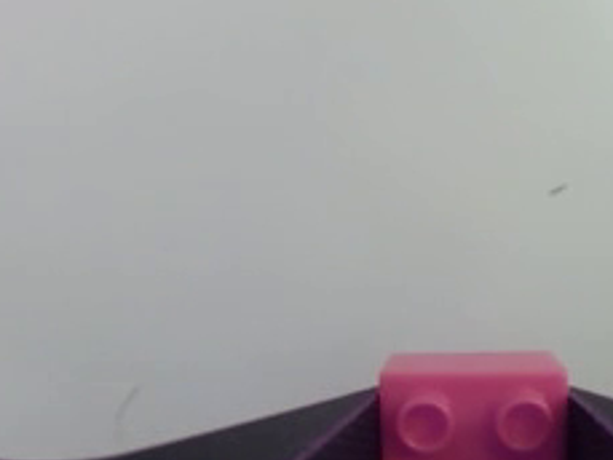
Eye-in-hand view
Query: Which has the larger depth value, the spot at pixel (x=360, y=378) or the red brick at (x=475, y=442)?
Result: spot at pixel (x=360, y=378)
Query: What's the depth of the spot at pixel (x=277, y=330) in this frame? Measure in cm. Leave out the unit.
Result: 16.0
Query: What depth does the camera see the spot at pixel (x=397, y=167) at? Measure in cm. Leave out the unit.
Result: 15.7
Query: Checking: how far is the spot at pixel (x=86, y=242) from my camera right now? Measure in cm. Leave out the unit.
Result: 17.4
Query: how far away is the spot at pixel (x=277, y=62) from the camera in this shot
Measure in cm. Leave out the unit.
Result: 16.6
